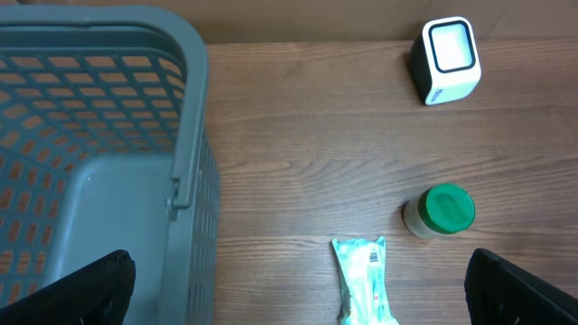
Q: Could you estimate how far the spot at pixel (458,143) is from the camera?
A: 20.1 inches.
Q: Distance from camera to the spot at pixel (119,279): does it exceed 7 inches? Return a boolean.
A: False
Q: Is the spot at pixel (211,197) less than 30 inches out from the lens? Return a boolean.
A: True
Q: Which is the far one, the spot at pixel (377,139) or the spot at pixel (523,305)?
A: The spot at pixel (377,139).
